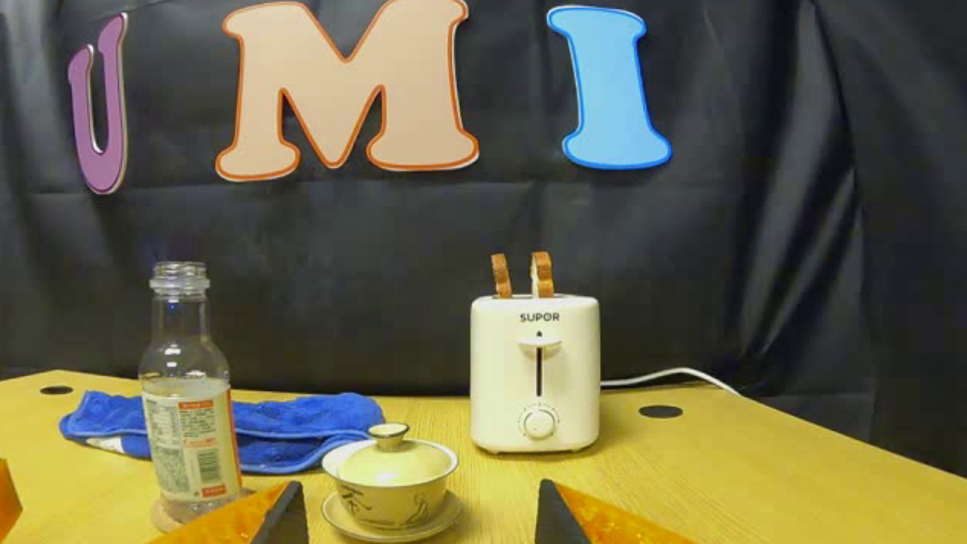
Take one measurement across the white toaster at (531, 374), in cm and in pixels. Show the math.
Physical size ≈ 12.8 cm
Opposite edges: (471, 374), (599, 374)
Size in pixels = 599 − 471 = 128 px
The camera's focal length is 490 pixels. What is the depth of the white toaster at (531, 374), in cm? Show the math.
Distance = focal length × physical size / size in pixels = 490 × 12.8 / 128 = 49.0 cm
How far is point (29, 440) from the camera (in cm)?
39.9
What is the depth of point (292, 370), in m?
0.753
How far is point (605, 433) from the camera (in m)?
0.511
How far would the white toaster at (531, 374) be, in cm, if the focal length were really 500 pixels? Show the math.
Distance = focal length × physical size / size in pixels = 500 × 12.8 / 128 = 50.0 cm
